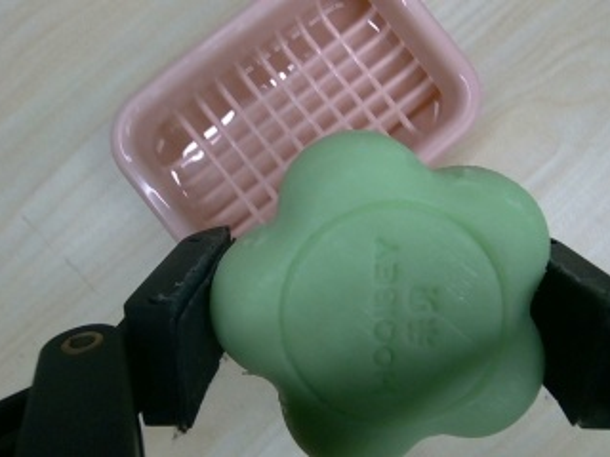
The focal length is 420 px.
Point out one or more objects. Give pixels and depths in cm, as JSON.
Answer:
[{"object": "pale green flower-shaped soap bar", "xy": [380, 301], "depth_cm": 6.9}, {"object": "pink plastic slatted soap dish", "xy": [307, 105], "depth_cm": 17.0}]

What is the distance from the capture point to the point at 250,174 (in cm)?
16.7

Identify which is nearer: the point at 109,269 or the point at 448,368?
the point at 448,368

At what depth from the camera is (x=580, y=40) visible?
0.175 meters

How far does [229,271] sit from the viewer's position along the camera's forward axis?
0.246ft

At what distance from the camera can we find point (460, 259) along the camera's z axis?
68mm

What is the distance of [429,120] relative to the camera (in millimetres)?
168

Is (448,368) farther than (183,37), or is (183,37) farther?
(183,37)

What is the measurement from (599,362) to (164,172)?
146mm

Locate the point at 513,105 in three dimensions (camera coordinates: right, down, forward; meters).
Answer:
(0.092, -0.054, 0.176)

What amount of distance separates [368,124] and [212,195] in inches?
2.75

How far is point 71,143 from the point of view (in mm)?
182

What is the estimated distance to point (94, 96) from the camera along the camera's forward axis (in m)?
0.182

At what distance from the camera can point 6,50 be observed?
0.183 m

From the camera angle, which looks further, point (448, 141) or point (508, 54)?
point (508, 54)

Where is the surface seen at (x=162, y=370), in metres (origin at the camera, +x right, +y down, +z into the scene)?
(-0.023, 0.024, 0.070)

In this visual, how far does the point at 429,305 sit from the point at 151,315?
0.150 ft

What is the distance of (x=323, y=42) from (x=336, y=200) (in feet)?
0.411
